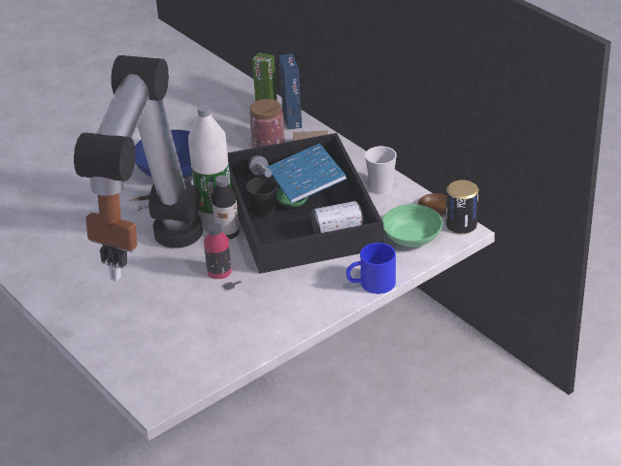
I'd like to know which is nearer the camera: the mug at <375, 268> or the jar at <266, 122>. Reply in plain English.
That's the mug.
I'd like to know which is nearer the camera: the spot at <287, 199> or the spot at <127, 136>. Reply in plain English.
That's the spot at <127, 136>.
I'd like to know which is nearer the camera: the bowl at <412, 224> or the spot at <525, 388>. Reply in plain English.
That's the bowl at <412, 224>.
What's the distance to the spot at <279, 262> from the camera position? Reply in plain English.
Roughly 3.06 m from the viewpoint.
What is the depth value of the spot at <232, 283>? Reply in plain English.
Somewhere near 3.03 m.
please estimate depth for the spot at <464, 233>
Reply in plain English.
3.14 m.
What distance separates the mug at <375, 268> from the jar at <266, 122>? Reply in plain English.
approx 0.63 m
